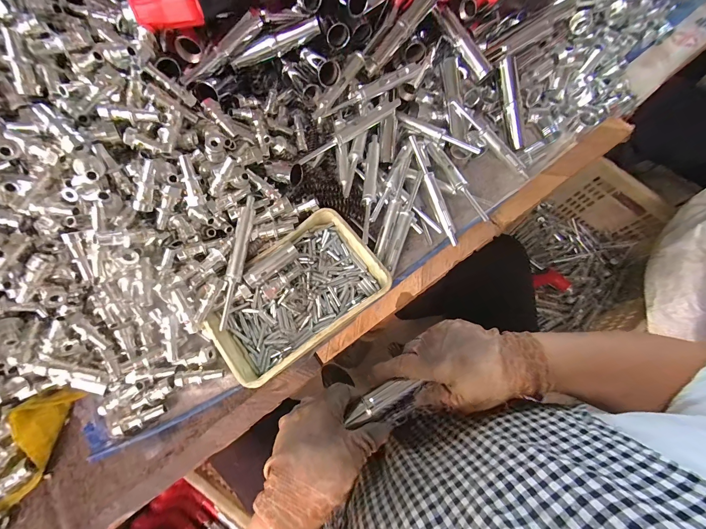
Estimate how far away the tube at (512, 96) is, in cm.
44.4
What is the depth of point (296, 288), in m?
0.342
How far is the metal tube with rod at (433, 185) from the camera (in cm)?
40.6
